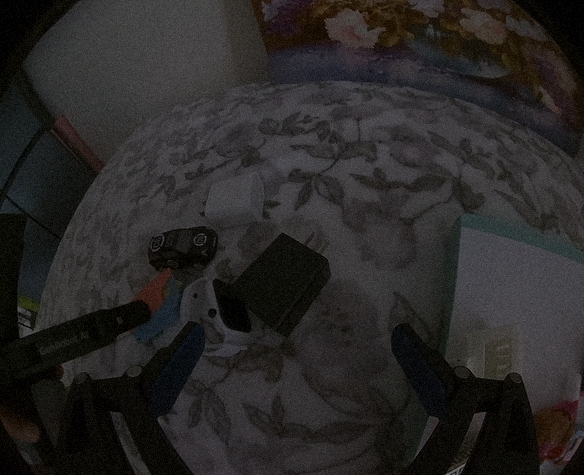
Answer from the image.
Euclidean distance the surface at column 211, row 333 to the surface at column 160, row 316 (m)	0.045
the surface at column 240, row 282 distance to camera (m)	0.131
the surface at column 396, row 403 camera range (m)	0.104
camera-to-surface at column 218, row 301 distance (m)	0.127
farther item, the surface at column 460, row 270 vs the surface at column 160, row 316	surface at column 160, row 316
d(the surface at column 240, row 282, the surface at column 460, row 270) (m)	0.144
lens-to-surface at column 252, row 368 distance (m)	0.135
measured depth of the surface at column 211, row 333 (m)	0.152
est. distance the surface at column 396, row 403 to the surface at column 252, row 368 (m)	0.095
